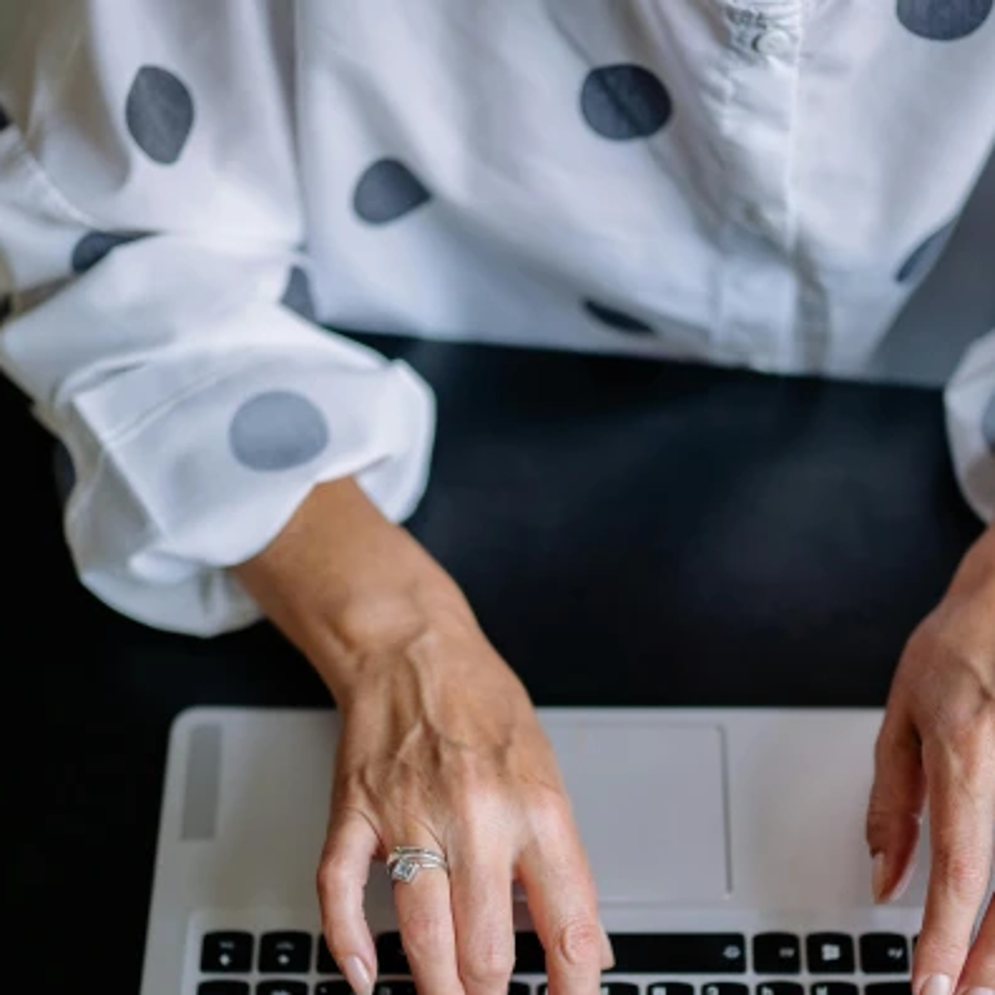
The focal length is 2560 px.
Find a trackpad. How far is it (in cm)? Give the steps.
Pixel: (649, 807)
Endpoints: (599, 722), (704, 900)
Span in the image = sqrt((704 - 599)**2 + (900 - 722)**2) = 207 px
Real span ~ 7.3 cm
Distance = focal length * real span / span in the image = 2560 * 7.3 / 207 = 90.3 cm
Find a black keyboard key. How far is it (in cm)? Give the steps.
Pixel: (679, 953)
Endpoints: (616, 951), (747, 953)
Span in the image = sqrt((747 - 616)**2 + (953 - 951)**2) = 131 px
Real span ~ 4.4 cm
Distance = focal length * real span / span in the image = 2560 * 4.4 / 131 = 86.0 cm
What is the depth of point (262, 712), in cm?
92.1
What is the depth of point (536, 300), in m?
1.016
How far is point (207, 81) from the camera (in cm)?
88.9
